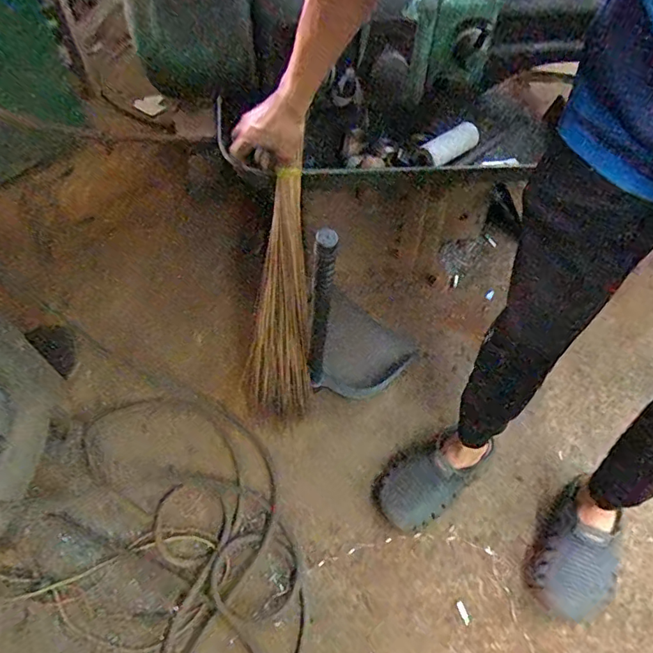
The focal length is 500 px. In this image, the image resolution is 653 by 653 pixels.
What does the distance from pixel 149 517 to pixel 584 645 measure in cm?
82.2

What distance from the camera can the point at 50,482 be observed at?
3.200 feet

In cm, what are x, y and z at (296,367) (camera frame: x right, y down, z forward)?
(-6.2, 8.4, 104.4)

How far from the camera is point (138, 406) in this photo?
110.4 cm

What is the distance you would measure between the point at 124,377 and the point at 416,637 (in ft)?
2.48

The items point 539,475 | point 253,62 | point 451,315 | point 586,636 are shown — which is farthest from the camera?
point 451,315

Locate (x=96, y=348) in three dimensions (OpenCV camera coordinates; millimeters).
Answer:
(-459, 44, 1001)

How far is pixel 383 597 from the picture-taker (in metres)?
0.88

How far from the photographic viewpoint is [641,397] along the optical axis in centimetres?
111.3

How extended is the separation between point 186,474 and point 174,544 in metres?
0.13

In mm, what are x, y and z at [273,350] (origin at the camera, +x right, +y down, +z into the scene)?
(-106, 48, 1012)

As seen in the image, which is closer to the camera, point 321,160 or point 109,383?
point 321,160

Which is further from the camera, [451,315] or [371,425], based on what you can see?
[451,315]

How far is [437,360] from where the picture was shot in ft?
3.79

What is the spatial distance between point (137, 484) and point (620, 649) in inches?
36.46

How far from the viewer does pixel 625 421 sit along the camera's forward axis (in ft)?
3.54

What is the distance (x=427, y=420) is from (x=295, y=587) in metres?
0.43

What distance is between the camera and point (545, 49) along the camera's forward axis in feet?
2.66

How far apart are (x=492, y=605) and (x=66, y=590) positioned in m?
0.78

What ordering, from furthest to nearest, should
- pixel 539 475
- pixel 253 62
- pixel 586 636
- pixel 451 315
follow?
1. pixel 451 315
2. pixel 539 475
3. pixel 586 636
4. pixel 253 62

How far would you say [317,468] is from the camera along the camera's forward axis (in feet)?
3.41

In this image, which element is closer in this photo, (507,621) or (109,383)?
(507,621)

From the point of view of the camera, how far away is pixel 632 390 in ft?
3.70
